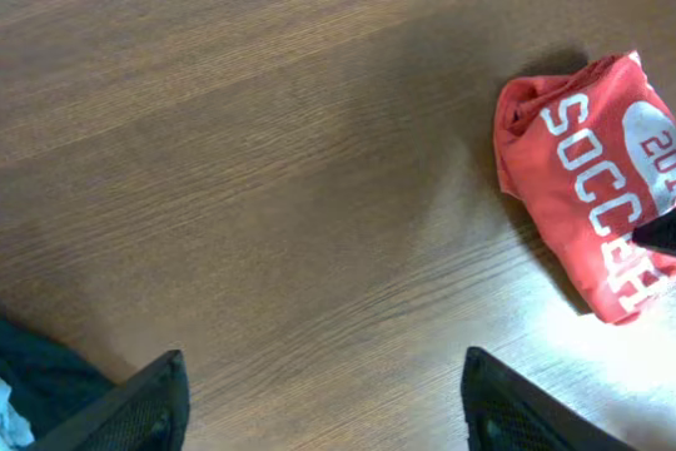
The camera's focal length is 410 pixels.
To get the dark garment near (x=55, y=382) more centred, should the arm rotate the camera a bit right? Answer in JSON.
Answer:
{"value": "no"}
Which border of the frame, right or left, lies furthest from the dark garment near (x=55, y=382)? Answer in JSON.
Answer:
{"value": "right"}
